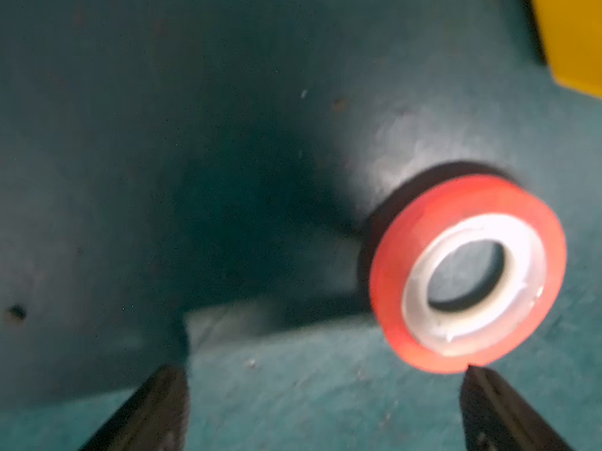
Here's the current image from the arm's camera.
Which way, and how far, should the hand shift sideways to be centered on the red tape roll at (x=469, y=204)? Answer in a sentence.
To be in line with the red tape roll, the fingertips should slide 32 millimetres to the right.
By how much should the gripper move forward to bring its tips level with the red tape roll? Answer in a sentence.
The approach depth from the fingertips to the red tape roll is about 14 millimetres.
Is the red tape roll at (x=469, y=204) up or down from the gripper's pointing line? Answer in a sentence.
In the gripper's frame, the vertical direction toward the red tape roll at (x=469, y=204) is up.
